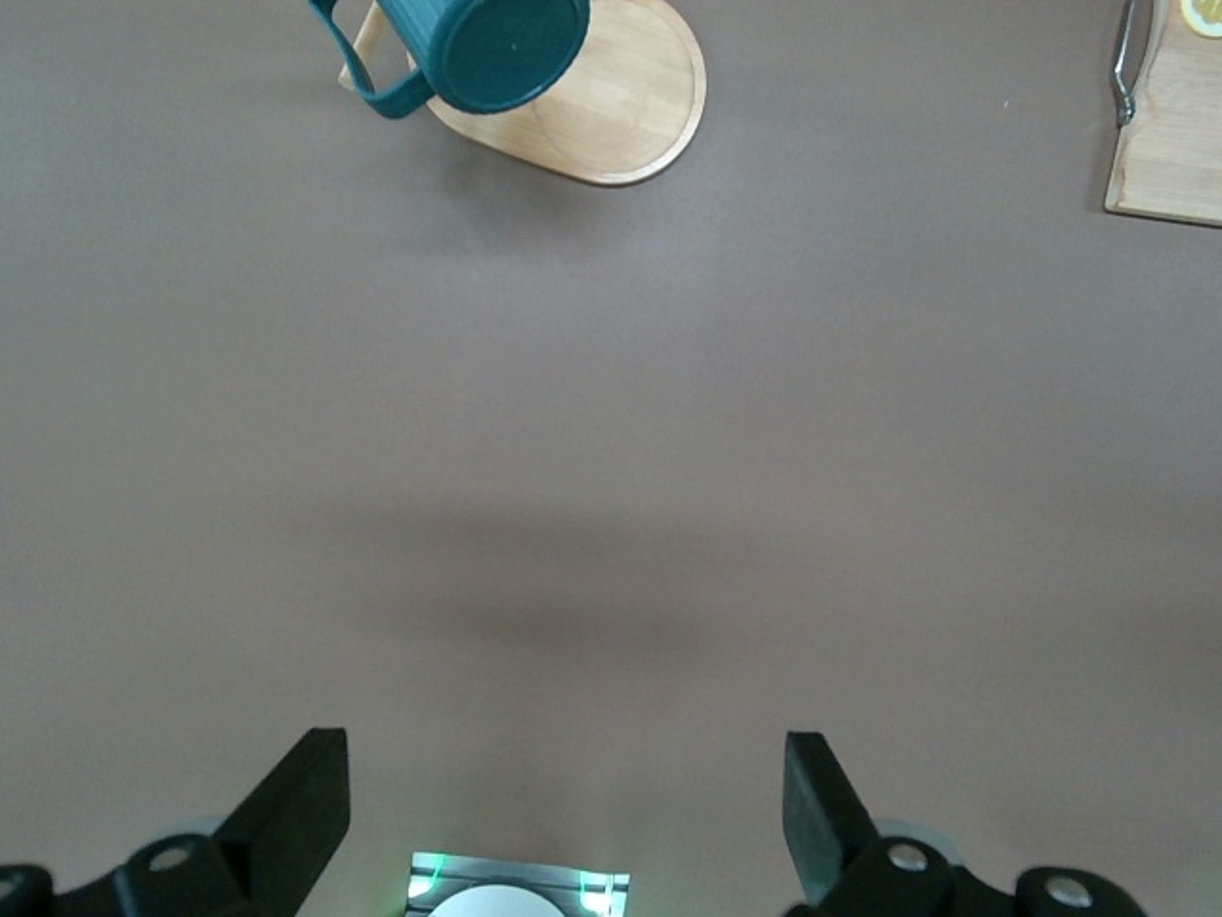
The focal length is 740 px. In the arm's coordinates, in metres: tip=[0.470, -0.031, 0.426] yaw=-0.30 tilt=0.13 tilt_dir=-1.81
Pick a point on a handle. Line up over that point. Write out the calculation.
Handle: at (409, 94)
Where the gripper would land: (599, 428)
Gap right in the image ~ -0.076 m
Gap up in the image ~ 0.187 m
Image right, in the arm's axes = (cos(yaw), sin(yaw)) = (cos(-0.30), sin(-0.30)) = (0.955, -0.296)
Image up, in the arm's axes = (-sin(yaw), cos(yaw)) = (0.296, 0.955)
Move = gap right * image right + gap up * image up = -0.076 * (0.955, -0.296) + 0.187 * (0.296, 0.955) = (-0.017, 0.201) m
Goal = tip + move = (0.470, -0.031) + (-0.017, 0.201) = (0.453, 0.170) m
Distance to move = sqrt((-0.017)**2 + 0.201**2) = 0.202 m
Lined up before the move (within 0.02 m)? 0.202 >= 0.02, so no
